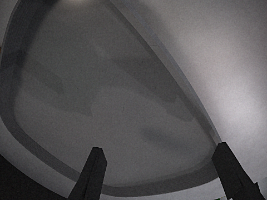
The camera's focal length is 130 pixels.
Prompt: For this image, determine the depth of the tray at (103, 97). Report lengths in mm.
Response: 114

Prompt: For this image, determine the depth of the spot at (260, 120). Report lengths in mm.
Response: 104

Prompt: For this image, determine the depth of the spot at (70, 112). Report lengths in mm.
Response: 134

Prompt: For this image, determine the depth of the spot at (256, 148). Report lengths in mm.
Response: 134

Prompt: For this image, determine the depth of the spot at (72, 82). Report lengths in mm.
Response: 110

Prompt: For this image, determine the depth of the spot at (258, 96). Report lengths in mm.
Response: 89

